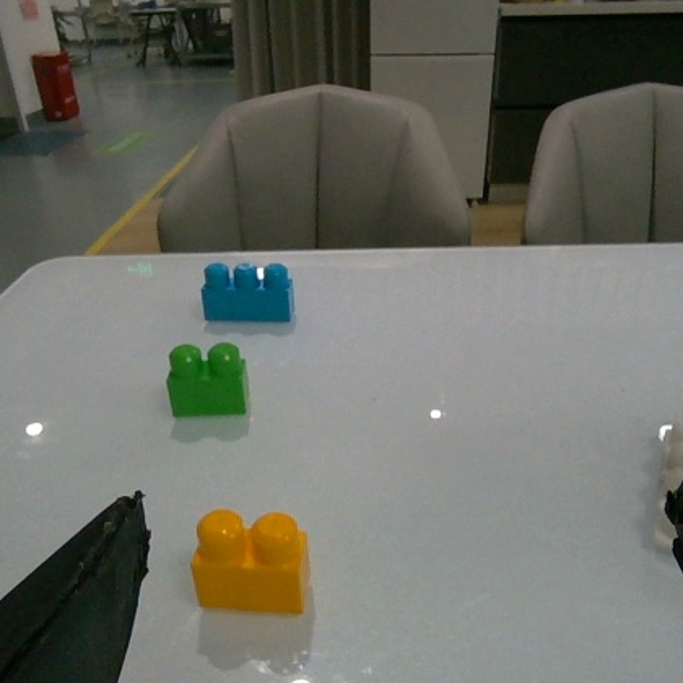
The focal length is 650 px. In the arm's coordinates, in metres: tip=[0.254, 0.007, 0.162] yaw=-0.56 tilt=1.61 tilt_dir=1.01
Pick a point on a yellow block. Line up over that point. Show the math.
Yellow block: at (247, 561)
Spot straight below the gripper: below the image
Gap right in the image ≈ -0.052 m
Gap up in the image ≈ 0.190 m
Image right, in the arm's axes = (cos(yaw), sin(yaw)) = (cos(-0.56), sin(-0.56)) = (0.847, -0.531)
Image up, in the arm's axes = (-sin(yaw), cos(yaw)) = (0.531, 0.847)
Move = gap right × image right + gap up × image up = -0.052 × (0.847, -0.531) + 0.190 × (0.531, 0.847) = (0.057, 0.189) m
Target = tip + move = (0.254, 0.007) + (0.057, 0.189) = (0.311, 0.196) m
Length of the move = √(0.057² + 0.189²) = 0.197 m
Lined up before the move (within 0.02 m)? 0.197 ≥ 0.02, so no
